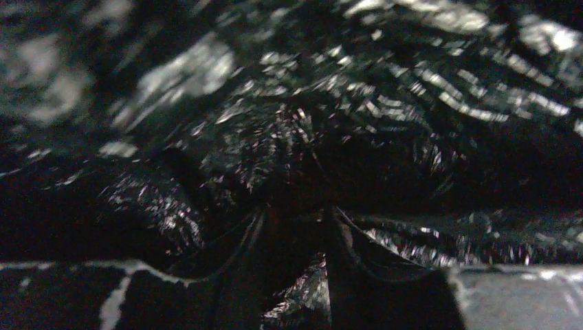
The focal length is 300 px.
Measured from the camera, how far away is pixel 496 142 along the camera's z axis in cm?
14.9

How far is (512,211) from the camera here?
5.94 inches

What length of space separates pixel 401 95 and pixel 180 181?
11.7 centimetres

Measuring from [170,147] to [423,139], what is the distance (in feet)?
0.409

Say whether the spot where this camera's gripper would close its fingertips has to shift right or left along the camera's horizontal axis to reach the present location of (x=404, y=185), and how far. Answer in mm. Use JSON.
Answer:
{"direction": "right", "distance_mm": 56}

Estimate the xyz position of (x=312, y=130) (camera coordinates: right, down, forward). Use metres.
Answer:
(0.008, -0.017, 0.142)

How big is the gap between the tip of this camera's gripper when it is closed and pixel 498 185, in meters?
0.106

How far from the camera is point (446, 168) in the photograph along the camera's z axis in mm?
148

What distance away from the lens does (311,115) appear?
0.144m

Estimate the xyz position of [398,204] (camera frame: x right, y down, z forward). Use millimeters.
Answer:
(52, 19, 150)

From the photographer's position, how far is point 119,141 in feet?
0.479

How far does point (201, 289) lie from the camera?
47 millimetres

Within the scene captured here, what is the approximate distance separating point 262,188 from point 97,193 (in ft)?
0.258

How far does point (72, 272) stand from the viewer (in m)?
0.033

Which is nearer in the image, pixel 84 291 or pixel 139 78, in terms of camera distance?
pixel 84 291

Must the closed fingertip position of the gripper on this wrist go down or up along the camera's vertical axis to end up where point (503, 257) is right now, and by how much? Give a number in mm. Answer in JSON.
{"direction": "down", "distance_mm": 28}

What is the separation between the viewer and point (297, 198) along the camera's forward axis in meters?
0.144

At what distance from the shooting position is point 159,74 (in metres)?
0.147

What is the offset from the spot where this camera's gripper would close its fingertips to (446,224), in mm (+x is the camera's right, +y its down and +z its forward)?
(79, 11, 2)

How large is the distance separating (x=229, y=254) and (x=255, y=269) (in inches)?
1.10

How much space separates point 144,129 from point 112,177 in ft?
0.089

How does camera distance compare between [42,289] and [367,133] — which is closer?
[42,289]

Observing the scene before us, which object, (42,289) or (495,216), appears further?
(495,216)

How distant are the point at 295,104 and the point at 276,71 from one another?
20mm

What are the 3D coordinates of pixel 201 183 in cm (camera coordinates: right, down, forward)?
(-4.5, 0.8, 14.0)
